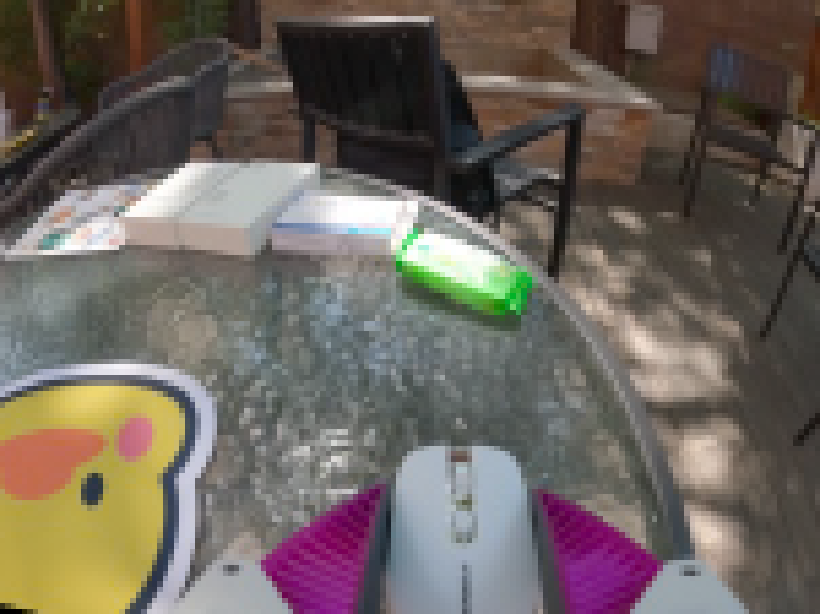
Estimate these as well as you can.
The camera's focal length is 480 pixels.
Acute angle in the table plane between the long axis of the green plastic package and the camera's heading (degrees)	57 degrees
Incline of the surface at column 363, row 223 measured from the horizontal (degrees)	2 degrees
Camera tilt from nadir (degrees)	51 degrees
